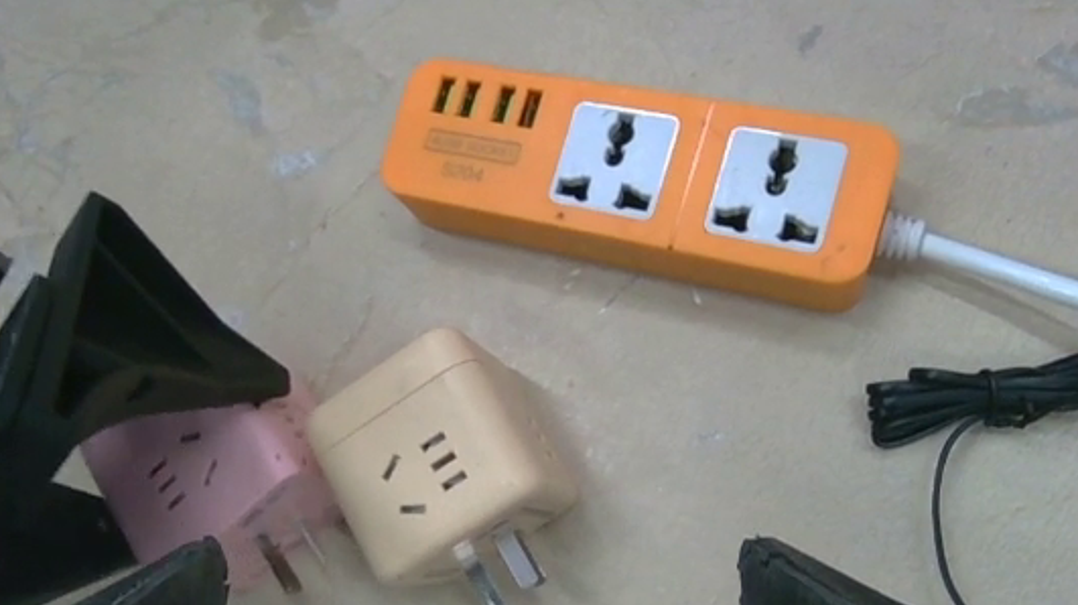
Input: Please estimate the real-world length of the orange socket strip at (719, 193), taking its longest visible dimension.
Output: About 0.16 m.
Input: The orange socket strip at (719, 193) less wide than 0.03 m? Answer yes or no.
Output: No.
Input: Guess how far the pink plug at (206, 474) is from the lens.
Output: About 0.26 m.
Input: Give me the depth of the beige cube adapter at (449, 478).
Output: About 0.24 m.
